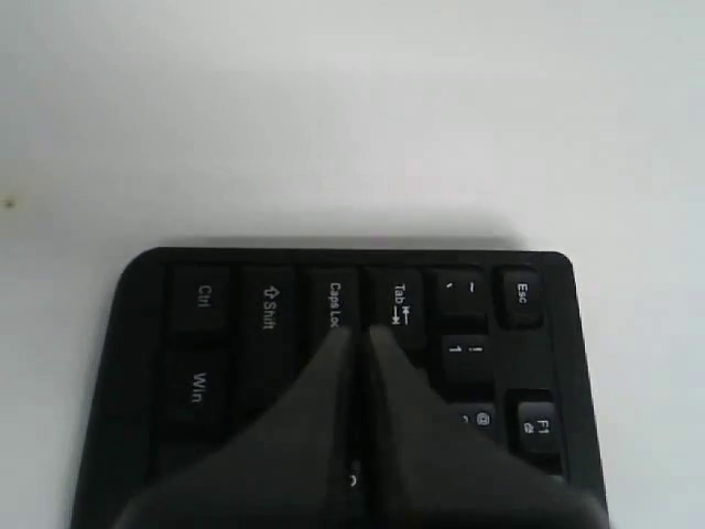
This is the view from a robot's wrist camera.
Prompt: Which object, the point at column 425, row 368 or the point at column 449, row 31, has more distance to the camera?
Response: The point at column 449, row 31, by depth.

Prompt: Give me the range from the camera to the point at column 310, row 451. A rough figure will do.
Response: It's 69 millimeters away.

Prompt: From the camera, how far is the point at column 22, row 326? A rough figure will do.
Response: 163 millimeters, roughly.

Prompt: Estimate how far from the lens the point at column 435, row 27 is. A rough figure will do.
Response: The camera is 216 millimeters from the point at column 435, row 27.

